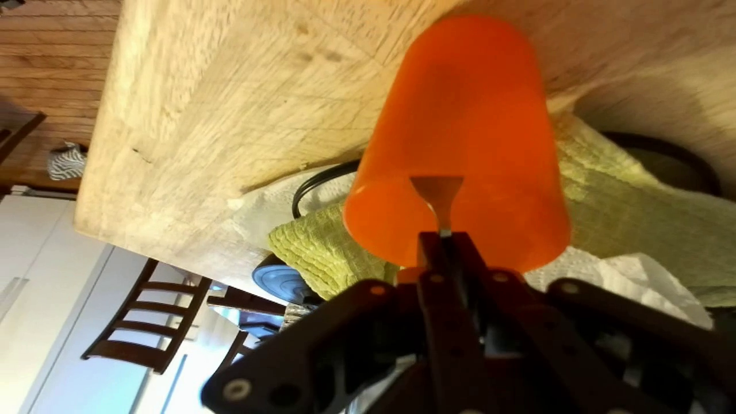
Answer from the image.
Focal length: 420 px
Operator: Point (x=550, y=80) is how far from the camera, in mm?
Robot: Maybe 186 mm.
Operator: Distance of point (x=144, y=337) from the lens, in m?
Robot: It's roughly 1.761 m from the lens.
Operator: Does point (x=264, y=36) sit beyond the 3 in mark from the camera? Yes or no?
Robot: yes
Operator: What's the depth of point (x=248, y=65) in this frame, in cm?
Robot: It's about 21.2 cm away.
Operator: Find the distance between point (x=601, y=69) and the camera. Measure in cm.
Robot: Approximately 17.6 cm.
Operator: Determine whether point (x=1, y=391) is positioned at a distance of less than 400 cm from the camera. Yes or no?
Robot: yes
